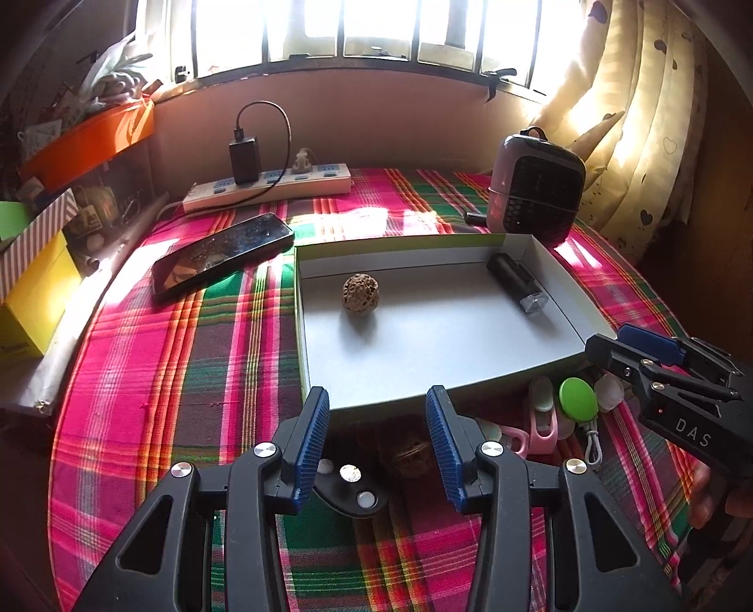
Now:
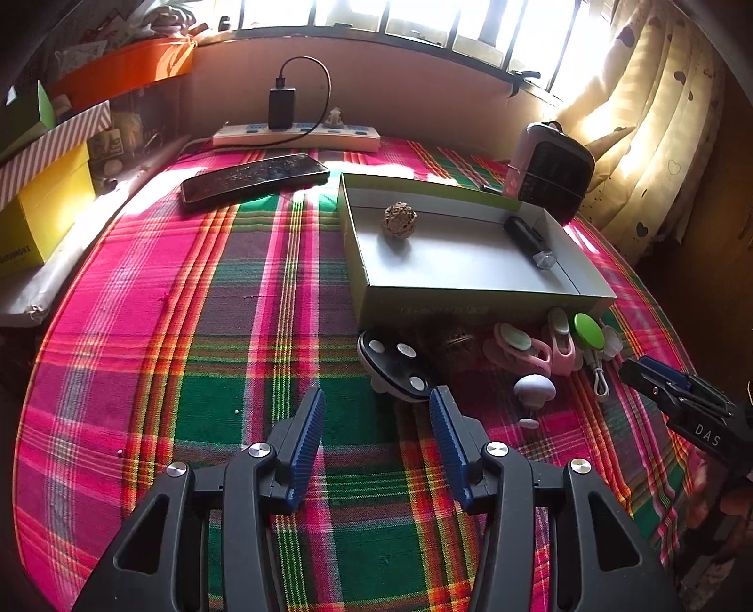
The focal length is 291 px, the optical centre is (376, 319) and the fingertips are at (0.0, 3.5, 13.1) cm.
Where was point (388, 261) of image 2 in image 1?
[350, 347]
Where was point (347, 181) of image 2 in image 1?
[301, 255]
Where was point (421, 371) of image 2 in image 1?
[373, 484]
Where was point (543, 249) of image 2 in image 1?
[531, 291]
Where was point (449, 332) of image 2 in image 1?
[401, 444]
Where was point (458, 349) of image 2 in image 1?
[410, 461]
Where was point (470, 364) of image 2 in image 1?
[424, 471]
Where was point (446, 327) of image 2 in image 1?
[400, 435]
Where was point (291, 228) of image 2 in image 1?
[253, 315]
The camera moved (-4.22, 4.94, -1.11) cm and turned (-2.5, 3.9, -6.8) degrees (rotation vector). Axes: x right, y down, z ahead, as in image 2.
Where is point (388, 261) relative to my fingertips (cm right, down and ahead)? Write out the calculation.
In image 1: (350, 347)
Lens distortion: small
Corrected for the turn = (350, 347) rotated by (2.5, -3.9, 6.8) degrees = (328, 330)
Parallax in y = 330 - 261 = 69 px
Pixels from centre = 330 - 319 = 11 px
Depth = (focal length * move down - pixels from centre * move ahead) / parallax = (291 * 4.94 - 11 * (-1.11)) / 69 = (1437.54 - (-12.21)) / 69 = 1449.75 / 69 = 21.0 cm
Right of the camera = (x - centre x) * depth / focal length = (388 - 376) * 21.0 / 291 = 0.9 cm
Down from the camera = (y - centre y) * depth / focal length = (261 - 319) * 21.0 / 291 = -4.2 cm
Offset = (right, down, depth) - fingertips = (0.9, -4.2, 21.0) - (0.0, 3.5, 13.1) = (0.9, -7.7, 7.9) cm
Between the fingers? no
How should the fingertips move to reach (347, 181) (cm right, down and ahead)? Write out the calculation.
In image 1: (301, 255)
Lens distortion: small
Corrected for the turn = (301, 255) rotated by (2.5, -3.9, 6.8) degrees = (288, 230)
Parallax in x = 288 - 347 = -59 px
Pixels from centre = 288 - 376 = -88 px
Depth = (focal length * move right - pixels from centre * move ahead) / parallax = (291 * (-4.22) - (-88) * (-1.11)) / (-59) = (-1228.02 - 97.68) / (-59) = -1325.7 / (-59) = 22.5 cm
Right of the camera: about -2.4 cm
Down from the camera: about -11.7 cm
Offset = (right, down, depth) - fingertips = (-2.4, -11.7, 22.5) - (0.0, 3.5, 13.1) = (-2.4, -15.2, 9.4) cm
Between the fingers? no
